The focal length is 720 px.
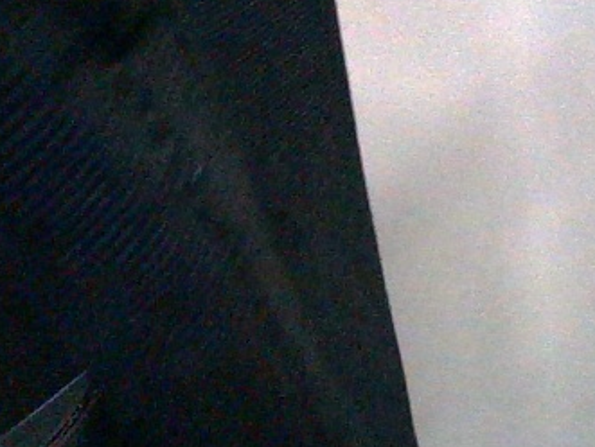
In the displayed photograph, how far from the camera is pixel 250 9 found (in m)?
0.095

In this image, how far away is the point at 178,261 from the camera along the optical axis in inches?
3.21

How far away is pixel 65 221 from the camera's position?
0.078 metres

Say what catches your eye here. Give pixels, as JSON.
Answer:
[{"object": "pale wall", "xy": [576, 131]}]

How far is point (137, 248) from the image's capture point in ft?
0.260

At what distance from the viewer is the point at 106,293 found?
0.261 feet

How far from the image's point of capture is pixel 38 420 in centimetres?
8.7

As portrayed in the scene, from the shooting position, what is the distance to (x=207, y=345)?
0.085 metres

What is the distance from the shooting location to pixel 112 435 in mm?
90
